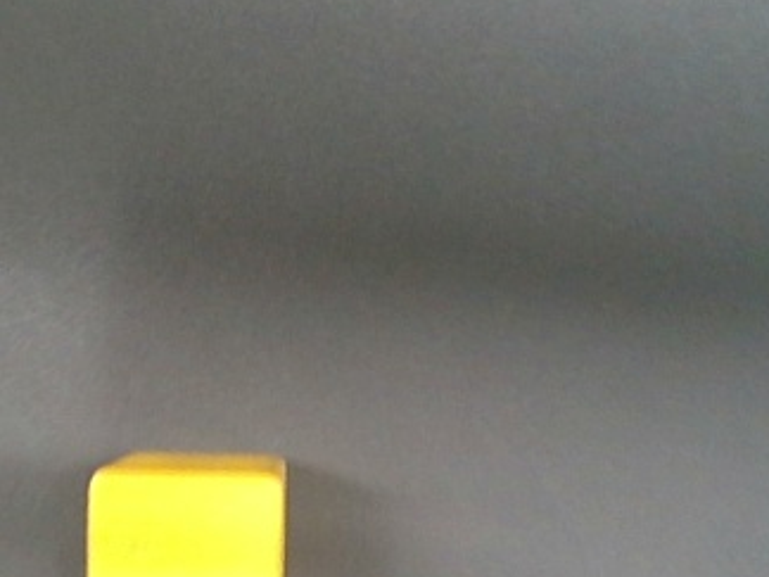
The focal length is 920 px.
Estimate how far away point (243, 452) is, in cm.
28.0
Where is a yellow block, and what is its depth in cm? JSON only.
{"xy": [183, 525], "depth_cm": 23.1}
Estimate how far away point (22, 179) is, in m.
0.279
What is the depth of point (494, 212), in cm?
27.6
